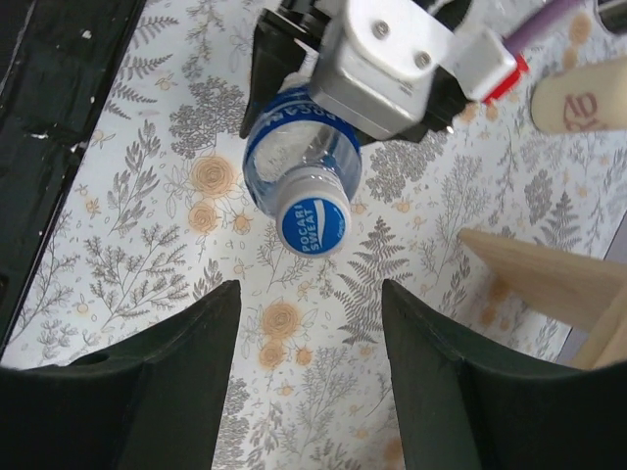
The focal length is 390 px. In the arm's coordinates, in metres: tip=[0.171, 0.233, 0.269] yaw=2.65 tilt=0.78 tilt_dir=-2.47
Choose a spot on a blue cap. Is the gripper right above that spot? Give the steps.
Blue cap: at (315, 221)
Spot straight below the gripper: (220, 217)
Error right in the picture ≈ 0.003 m
Error up in the picture ≈ 0.026 m
Picture right, in the arm's axes = (cos(yaw), sin(yaw)) = (cos(2.65), sin(2.65)) = (-0.882, 0.472)
Picture up, in the arm's axes = (-sin(yaw), cos(yaw)) = (-0.472, -0.882)
Move = error right · picture right + error up · picture up = 0.003 · (-0.882, 0.472) + 0.026 · (-0.472, -0.882) = (-0.015, -0.022) m
New position = tip + move = (0.171, 0.233) + (-0.015, -0.022) = (0.156, 0.211) m
Distance to move = √((-0.015)² + (-0.022)²) = 0.027 m
Lined up (within 0.02 m)? 0.027 ≥ 0.02, so no
